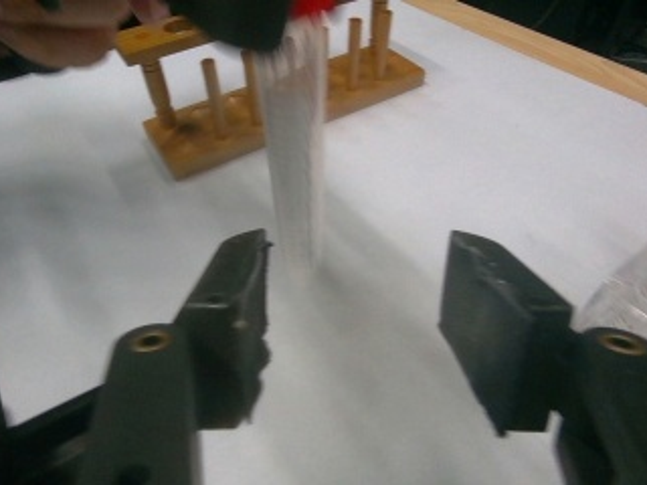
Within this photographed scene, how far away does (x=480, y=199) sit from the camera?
30.5 cm

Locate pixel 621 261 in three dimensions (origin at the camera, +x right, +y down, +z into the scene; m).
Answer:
(0.180, 0.012, 0.269)

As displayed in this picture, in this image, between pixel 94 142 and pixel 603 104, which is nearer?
pixel 94 142

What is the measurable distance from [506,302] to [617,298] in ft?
0.40

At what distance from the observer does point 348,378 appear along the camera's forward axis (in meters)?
0.22

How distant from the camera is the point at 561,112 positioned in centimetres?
37.2

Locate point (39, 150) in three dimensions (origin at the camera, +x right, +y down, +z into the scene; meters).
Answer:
(-0.229, -0.074, 0.346)

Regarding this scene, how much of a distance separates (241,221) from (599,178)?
0.838ft

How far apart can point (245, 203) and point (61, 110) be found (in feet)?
0.72

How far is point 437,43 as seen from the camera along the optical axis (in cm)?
45.9

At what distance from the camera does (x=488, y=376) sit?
3.40 inches

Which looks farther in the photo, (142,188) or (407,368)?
(142,188)

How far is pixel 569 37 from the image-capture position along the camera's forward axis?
1.42 meters

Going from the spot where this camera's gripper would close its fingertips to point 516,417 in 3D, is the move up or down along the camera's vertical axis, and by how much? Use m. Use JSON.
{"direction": "down", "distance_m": 0.025}

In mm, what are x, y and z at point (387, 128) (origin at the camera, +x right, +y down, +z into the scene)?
(52, -94, 361)

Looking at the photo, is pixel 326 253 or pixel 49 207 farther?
pixel 49 207

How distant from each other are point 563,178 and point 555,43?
0.27 meters

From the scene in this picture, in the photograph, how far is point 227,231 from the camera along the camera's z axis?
0.943ft

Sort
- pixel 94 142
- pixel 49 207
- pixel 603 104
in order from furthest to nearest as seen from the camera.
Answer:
pixel 603 104 > pixel 94 142 > pixel 49 207

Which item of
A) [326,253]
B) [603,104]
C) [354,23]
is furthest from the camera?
[603,104]

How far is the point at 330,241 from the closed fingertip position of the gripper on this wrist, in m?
0.17

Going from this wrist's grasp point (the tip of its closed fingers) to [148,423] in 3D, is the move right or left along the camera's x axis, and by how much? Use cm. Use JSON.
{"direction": "left", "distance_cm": 2.7}

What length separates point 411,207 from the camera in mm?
301

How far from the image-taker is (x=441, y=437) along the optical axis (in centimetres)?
20.2

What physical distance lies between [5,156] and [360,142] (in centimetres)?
28.3

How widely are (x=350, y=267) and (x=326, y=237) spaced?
0.03 meters

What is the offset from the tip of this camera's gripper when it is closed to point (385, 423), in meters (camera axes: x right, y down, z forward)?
(0.023, 0.078, 0.093)
